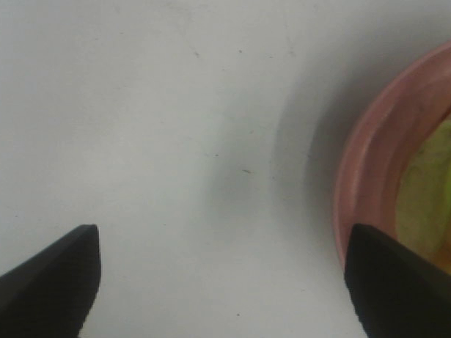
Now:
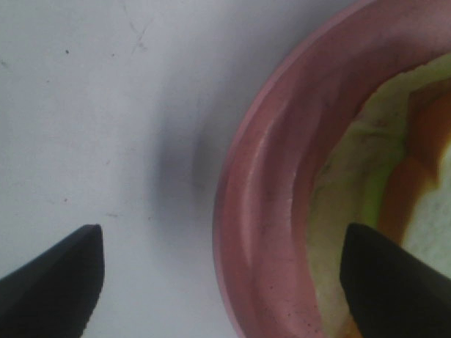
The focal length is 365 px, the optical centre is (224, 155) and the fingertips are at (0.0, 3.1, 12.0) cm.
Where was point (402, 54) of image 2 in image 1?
out of view
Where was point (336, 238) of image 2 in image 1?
[424, 207]
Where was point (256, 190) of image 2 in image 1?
[361, 173]
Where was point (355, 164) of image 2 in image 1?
[442, 151]
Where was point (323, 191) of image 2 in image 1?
[415, 170]
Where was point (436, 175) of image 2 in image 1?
out of view
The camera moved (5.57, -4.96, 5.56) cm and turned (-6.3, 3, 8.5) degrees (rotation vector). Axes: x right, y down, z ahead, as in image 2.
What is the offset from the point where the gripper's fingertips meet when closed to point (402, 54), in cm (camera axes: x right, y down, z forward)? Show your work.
Same point in image 1: out of view, so can't triangulate
Depth ≈ 15.9 cm
Right of the camera = (x - centre x) · depth / focal length = (402 - 224) · 15.9 / 365 = 7.8 cm
Down from the camera = (y - centre y) · depth / focal length = (54 - 155) · 15.9 / 365 = -4.4 cm
Offset = (right, down, depth) - fingertips = (7.8, -4.4, 15.9) - (0.0, 3.1, 12.0) = (7.8, -7.5, 3.9) cm
If I closed now, would that point be between the fingertips? no
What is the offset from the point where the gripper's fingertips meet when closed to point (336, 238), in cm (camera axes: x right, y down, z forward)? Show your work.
Same point in image 1: (424, 207)
Lens distortion: small
Without the rotation = (424, 207) rotated by (6.3, -3, -8.5) degrees = (401, 138)
Disparity in y = 138 - 238 = -100 px
Pixels from centre = 138 - 155 = -17 px
Depth = (focal length · move down - pixels from centre · move ahead) / disparity = (365 · (-4.96) - (-17) · 5.56) / (-100) = (-1810.4 - (-94.52)) / (-100) = -1715.88 / (-100) = 17.2 cm
Right of the camera = (x - centre x) · depth / focal length = (336 - 224) · 17.2 / 365 = 5.3 cm
Down from the camera = (y - centre y) · depth / focal length = (238 - 155) · 17.2 / 365 = 3.9 cm
Offset = (right, down, depth) - fingertips = (5.3, 3.9, 17.2) - (0.0, 3.1, 12.0) = (5.3, 0.8, 5.2) cm
If I closed now, would that point be between the fingertips? no
